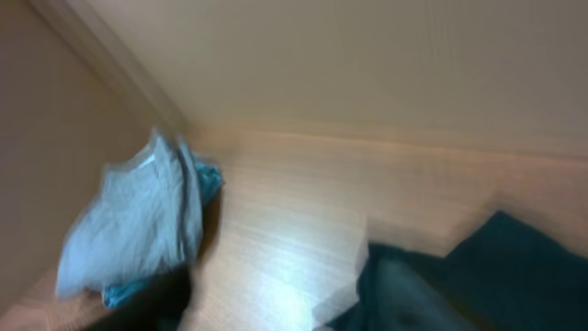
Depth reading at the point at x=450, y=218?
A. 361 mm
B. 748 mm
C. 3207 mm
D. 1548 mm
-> A
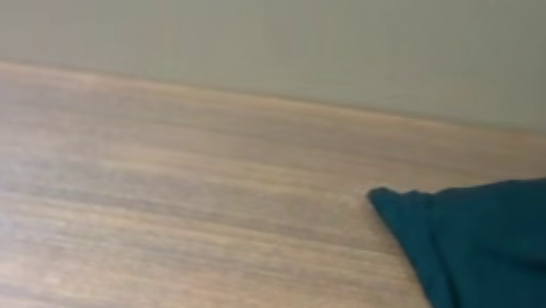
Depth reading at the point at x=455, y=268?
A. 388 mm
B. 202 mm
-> A
